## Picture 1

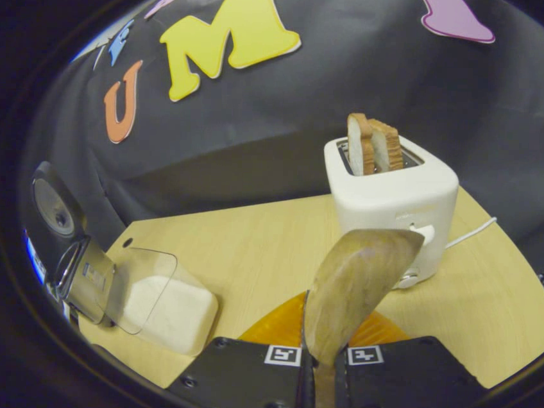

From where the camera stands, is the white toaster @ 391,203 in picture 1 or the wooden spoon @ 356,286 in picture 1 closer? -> the wooden spoon
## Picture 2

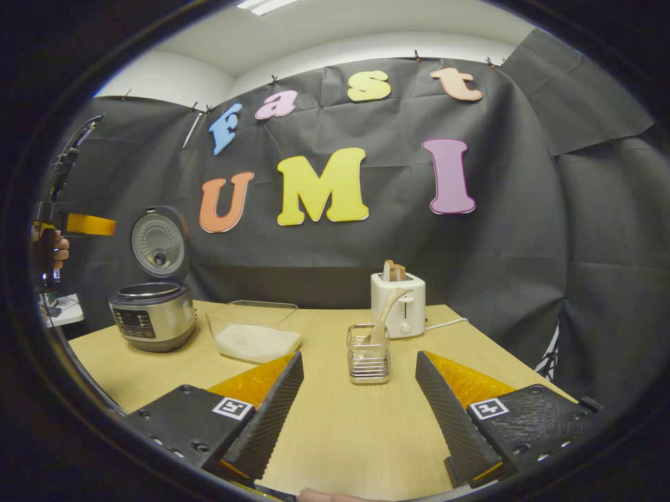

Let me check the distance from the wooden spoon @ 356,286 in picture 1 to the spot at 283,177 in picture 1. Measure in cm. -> around 43 cm
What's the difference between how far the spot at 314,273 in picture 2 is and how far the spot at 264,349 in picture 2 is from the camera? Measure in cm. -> around 40 cm
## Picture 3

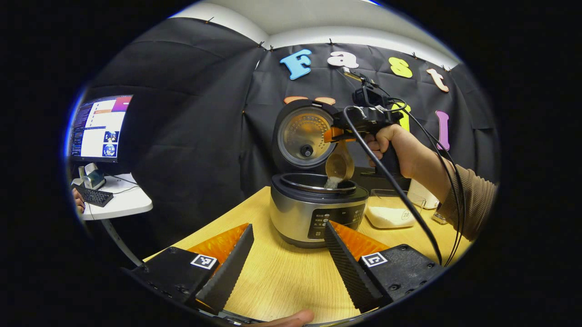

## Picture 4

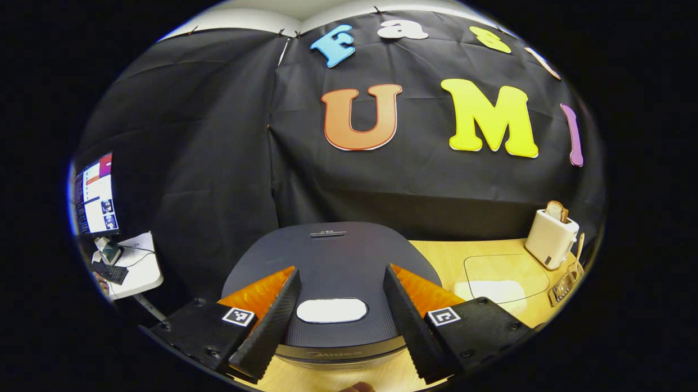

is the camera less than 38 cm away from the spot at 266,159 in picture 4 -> no
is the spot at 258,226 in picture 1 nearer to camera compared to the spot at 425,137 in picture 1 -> no
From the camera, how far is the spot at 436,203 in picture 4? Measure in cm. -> around 51 cm
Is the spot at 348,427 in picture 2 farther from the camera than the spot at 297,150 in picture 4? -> no
